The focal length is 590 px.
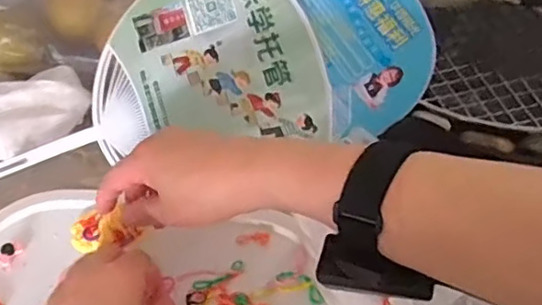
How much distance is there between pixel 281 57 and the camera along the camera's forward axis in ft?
1.677

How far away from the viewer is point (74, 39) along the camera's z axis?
59.3 cm

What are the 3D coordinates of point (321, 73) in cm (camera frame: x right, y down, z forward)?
(4.1, -6.4, 50.2)

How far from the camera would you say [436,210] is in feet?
0.959

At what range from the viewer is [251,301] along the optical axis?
42.6cm

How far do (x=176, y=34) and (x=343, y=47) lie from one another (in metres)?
0.145

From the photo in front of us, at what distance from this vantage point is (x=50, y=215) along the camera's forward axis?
475 millimetres

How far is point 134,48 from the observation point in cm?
52.9

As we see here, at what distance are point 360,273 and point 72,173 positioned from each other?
1.058 feet

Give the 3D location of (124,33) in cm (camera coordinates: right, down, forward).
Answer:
(-13.1, -10.5, 53.4)

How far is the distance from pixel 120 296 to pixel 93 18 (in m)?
0.339

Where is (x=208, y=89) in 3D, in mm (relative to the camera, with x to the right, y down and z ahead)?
(-54, -53, 514)

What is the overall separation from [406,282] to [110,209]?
0.728ft

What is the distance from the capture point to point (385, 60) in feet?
1.613

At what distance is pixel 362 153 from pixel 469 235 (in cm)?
7.2

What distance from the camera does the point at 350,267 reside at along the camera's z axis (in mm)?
343

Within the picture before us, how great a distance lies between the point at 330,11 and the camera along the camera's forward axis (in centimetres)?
51.9
